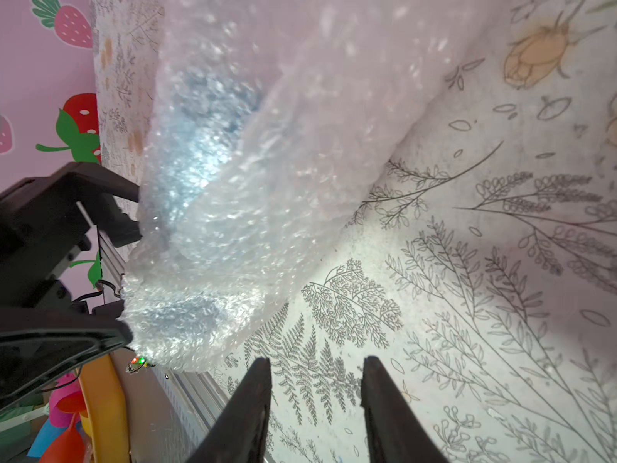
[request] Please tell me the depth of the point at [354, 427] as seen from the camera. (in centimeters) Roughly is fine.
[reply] That's 18 cm.
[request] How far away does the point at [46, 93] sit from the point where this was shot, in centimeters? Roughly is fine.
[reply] Its depth is about 53 cm.
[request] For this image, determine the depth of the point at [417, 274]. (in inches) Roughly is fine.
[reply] Roughly 5 in from the viewpoint.
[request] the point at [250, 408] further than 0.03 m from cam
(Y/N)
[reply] Y
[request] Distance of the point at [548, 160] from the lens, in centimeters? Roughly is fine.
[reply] It's about 10 cm away.
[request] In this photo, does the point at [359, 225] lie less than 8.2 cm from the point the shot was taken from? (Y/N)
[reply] N
